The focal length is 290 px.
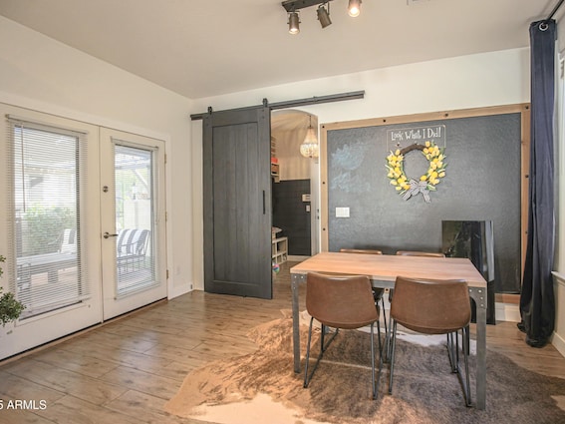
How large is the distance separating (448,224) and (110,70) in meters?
4.23

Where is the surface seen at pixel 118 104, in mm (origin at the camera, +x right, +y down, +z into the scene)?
(-1929, -1268, 3556)

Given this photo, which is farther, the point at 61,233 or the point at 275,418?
the point at 61,233

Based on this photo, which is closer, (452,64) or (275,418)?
(275,418)

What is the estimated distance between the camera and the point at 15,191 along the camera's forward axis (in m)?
2.68

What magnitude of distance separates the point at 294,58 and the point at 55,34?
7.59 ft

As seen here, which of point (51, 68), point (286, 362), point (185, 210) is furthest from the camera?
point (185, 210)

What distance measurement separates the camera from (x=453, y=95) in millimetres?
3264

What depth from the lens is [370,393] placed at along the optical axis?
78.5 inches

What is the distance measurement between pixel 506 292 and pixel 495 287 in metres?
0.12

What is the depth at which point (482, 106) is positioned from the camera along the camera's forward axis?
3.15 meters

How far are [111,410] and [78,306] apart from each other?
5.23 feet

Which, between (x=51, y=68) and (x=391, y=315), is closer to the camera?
(x=391, y=315)

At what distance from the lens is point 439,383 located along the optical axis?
206 centimetres

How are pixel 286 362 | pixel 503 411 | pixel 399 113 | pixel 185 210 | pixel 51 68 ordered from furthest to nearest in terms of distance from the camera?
pixel 185 210 → pixel 399 113 → pixel 51 68 → pixel 286 362 → pixel 503 411

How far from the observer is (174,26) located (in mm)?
2724

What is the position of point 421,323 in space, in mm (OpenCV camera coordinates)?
(904, 726, 1876)

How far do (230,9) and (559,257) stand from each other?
356 cm

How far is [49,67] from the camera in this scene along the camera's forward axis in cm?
291

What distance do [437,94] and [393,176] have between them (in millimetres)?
1052

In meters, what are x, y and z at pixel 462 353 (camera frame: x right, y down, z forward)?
(1.57, 1.23, 2.48)

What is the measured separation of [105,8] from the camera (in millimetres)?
2463

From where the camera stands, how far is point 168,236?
426 cm
